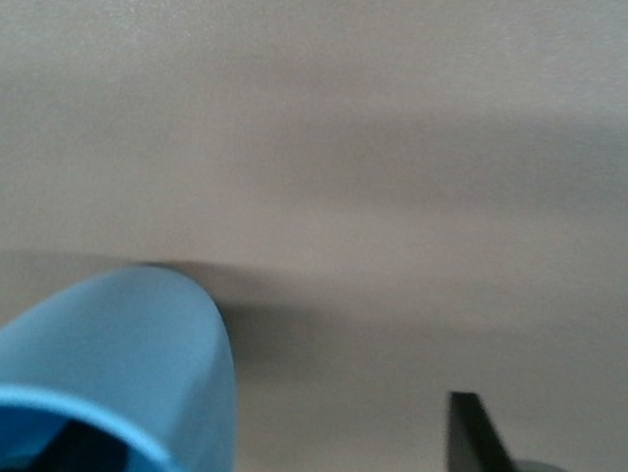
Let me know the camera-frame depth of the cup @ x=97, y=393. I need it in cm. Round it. 11
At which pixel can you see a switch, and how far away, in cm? Not in view
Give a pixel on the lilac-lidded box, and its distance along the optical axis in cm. Can't see any lilac-lidded box
